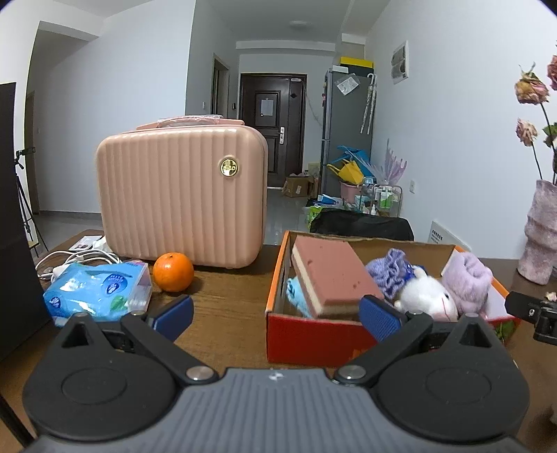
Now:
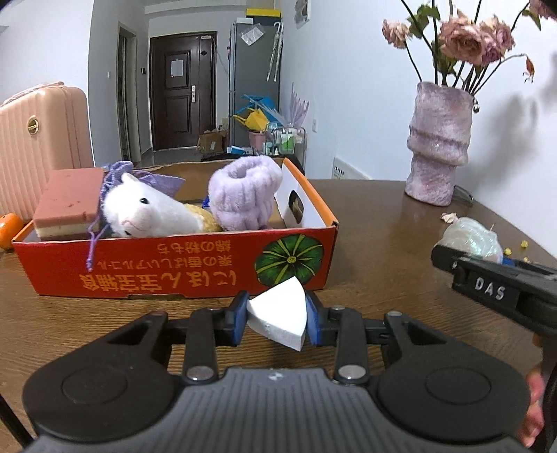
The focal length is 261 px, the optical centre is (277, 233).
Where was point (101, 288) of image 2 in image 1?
hidden
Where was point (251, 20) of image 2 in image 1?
[345, 69]
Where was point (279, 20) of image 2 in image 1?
[372, 71]
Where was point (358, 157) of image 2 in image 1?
[458, 225]
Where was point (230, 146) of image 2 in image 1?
[321, 194]
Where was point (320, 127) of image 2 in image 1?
[418, 189]
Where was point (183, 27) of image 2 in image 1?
[274, 67]
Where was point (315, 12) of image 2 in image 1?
[412, 70]
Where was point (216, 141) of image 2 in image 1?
[301, 186]
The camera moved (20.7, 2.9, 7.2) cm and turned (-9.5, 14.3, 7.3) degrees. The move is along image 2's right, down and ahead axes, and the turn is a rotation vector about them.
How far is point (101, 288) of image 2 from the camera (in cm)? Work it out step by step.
Match in image 1: hidden, so can't triangulate
Depth by eye ≈ 19.9 cm
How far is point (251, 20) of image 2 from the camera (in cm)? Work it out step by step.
Match in image 1: (345, 69)
Lens distortion: too large to triangulate
Depth by eye ≈ 210.0 cm
